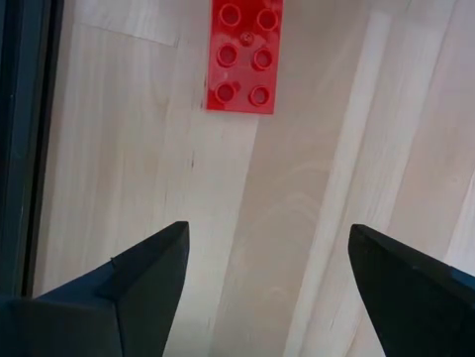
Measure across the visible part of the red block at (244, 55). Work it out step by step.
Actual span: about 3.1 cm
Edge pixels: (209, 52), (278, 58)
Span in pixels = sqrt((278 - 209)^2 + (58 - 52)^2) = 69 px
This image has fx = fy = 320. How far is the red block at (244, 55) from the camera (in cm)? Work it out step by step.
Distance from the camera = focal length * actual span / span in pixels = 320 * 3.1 / 69 = 14.4 cm
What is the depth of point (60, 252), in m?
0.165
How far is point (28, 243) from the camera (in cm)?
15.7
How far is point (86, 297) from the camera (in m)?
0.059
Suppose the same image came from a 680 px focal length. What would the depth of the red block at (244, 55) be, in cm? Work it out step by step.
Distance from the camera = focal length * actual span / span in pixels = 680 * 3.1 / 69 = 30.6 cm
